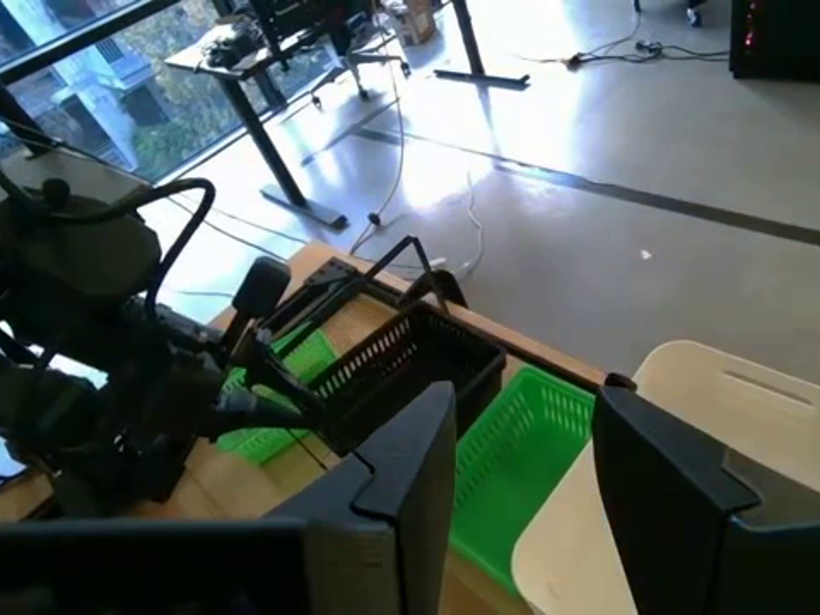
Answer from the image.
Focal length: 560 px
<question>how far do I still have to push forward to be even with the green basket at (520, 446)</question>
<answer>12.5 in</answer>
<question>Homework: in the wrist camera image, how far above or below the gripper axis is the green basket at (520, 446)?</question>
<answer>9.0 in down</answer>
